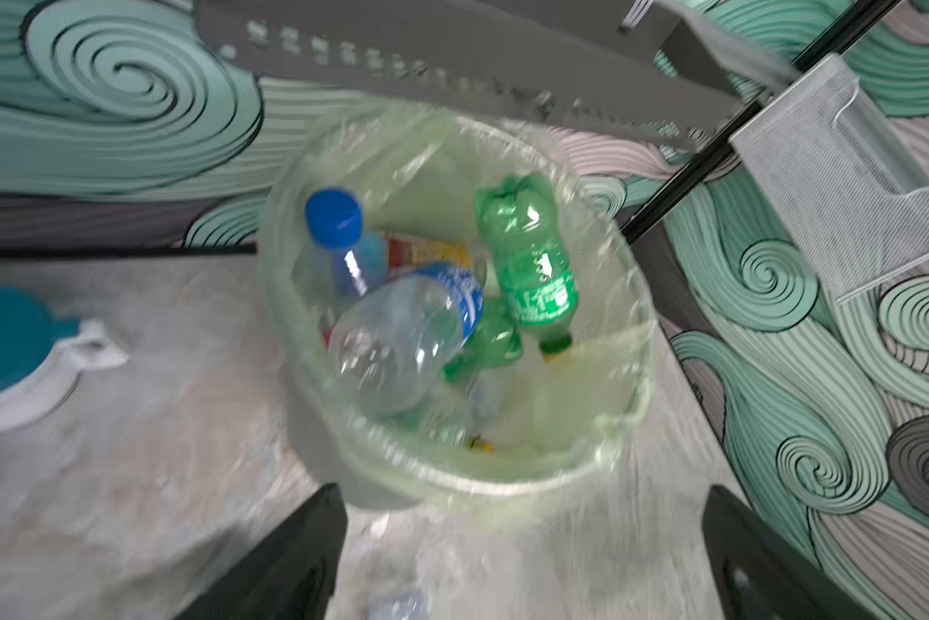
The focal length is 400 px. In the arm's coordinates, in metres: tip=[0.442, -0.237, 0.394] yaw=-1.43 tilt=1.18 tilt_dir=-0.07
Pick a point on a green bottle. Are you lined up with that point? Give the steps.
Green bottle: pixel (533, 258)
Spot straight below the gripper: (328, 584)
Error right in the picture: about 0.069 m
Error up in the picture: about 0.180 m
Picture right, in the arm's axes = (cos(yaw), sin(yaw)) = (cos(-1.43), sin(-1.43)) = (0.140, -0.990)
Picture up, in the arm's axes = (-sin(yaw), cos(yaw)) = (0.990, 0.140)
Move = error right * picture right + error up * picture up = 0.069 * (0.140, -0.990) + 0.180 * (0.990, 0.140) = (0.188, -0.043) m
Target = tip + move = (0.442, -0.237) + (0.188, -0.043) = (0.630, -0.280) m
Distance to move = sqrt(0.188^2 + (-0.043)^2) = 0.193 m
Lined up (within 0.02 m)? 0.193 >= 0.02, so no
